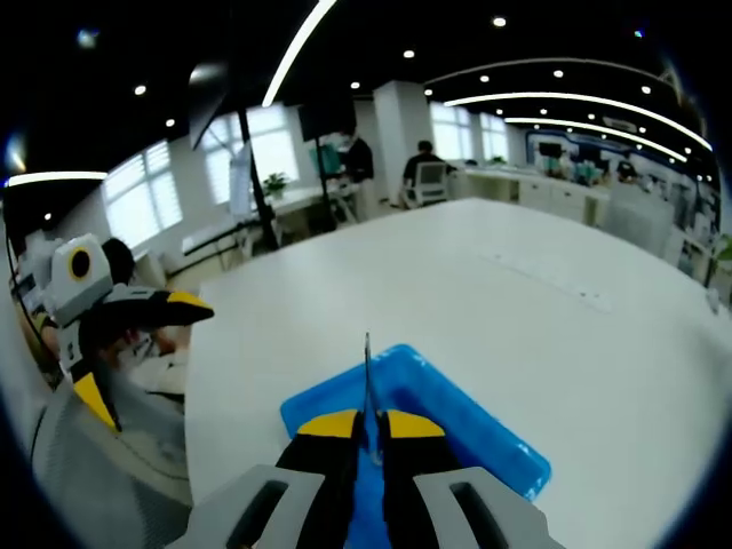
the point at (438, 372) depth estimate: 17.7 cm
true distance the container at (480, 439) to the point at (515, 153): 772.2 cm
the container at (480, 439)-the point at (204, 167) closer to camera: the container at (480, 439)
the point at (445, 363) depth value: 25.2 cm
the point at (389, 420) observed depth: 9.0 cm
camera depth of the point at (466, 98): 350.5 cm
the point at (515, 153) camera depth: 518.8 cm
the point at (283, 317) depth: 37.3 cm
